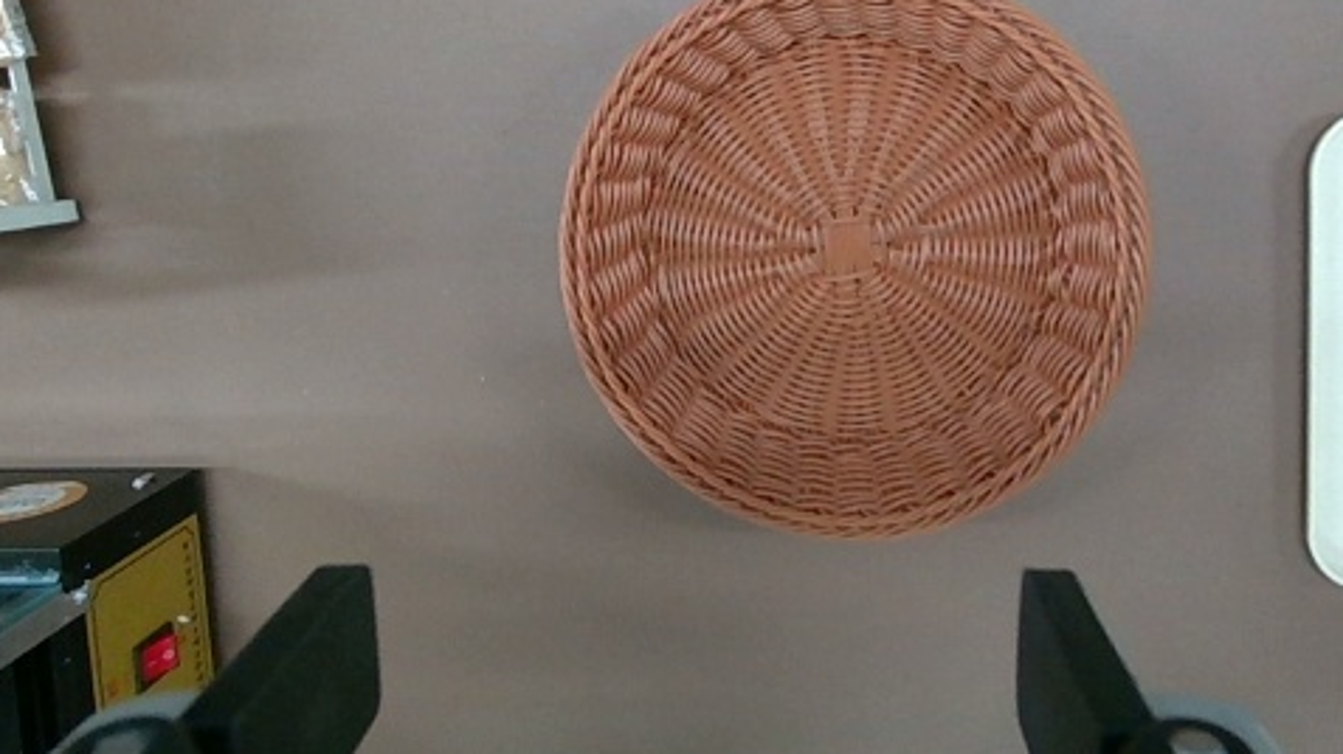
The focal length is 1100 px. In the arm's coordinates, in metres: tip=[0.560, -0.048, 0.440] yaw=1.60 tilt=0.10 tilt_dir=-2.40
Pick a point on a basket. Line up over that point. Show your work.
Basket: pixel (857, 212)
Spot straight below the gripper: (810, 257)
Gap right in the image ≈ 0.025 m
Gap up in the image ≈ 0.024 m
Image right, in the arm's axes = (cos(yaw), sin(yaw)) = (cos(1.60), sin(1.60)) = (-0.029, 1.000)
Image up, in the arm's axes = (-sin(yaw), cos(yaw)) = (-1.000, -0.029)
Move = gap right × image right + gap up × image up = 0.025 × (-0.029, 1.000) + 0.024 × (-1.000, -0.029) = (-0.025, 0.024) m
Target = tip + move = (0.560, -0.048) + (-0.025, 0.024) = (0.535, -0.024) m
Length of the move = √((-0.025)² + 0.024²) = 0.035 m
Lined up already (within 0.02 m)? 0.035 ≥ 0.02, so no
